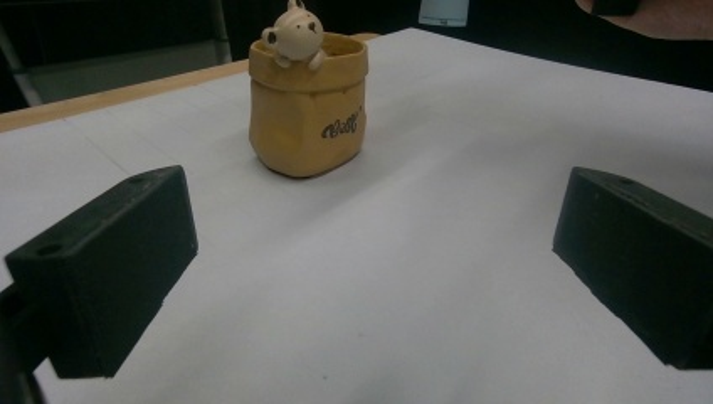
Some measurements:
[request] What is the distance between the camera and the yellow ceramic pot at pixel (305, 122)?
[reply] 224mm.
